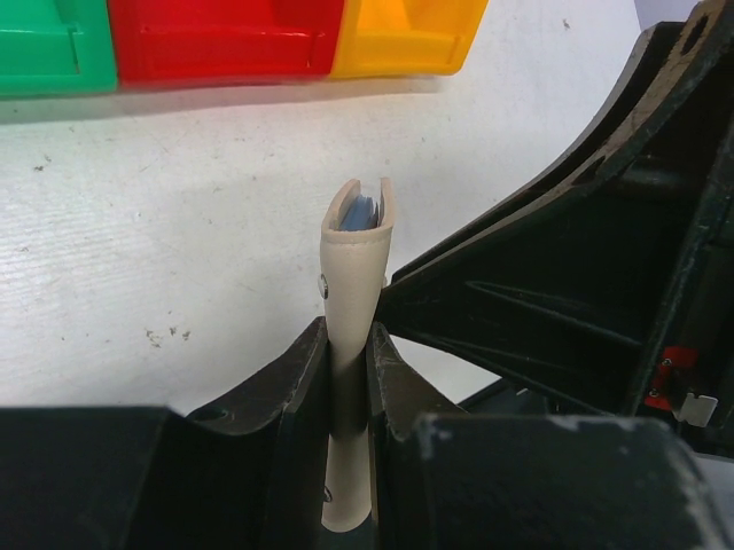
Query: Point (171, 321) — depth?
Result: roughly 24.3 cm
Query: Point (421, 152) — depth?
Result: roughly 35.4 cm
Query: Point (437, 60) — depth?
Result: roughly 32.4 cm
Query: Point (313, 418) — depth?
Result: roughly 9.8 cm
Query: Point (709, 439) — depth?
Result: roughly 11.6 cm
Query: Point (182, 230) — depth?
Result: roughly 25.1 cm
